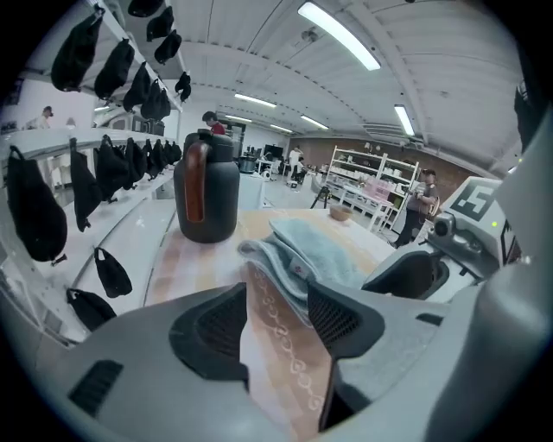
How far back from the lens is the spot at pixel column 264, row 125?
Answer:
5.15 m
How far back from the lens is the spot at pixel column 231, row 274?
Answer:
0.20 m
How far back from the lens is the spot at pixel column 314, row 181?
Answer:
2.31 m
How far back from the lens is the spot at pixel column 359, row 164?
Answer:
3.81 m
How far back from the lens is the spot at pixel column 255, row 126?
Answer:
5.10 m
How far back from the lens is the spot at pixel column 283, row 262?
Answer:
0.18 m
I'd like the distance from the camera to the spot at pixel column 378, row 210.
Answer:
1.71 m
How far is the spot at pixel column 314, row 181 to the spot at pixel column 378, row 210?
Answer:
1.20 m
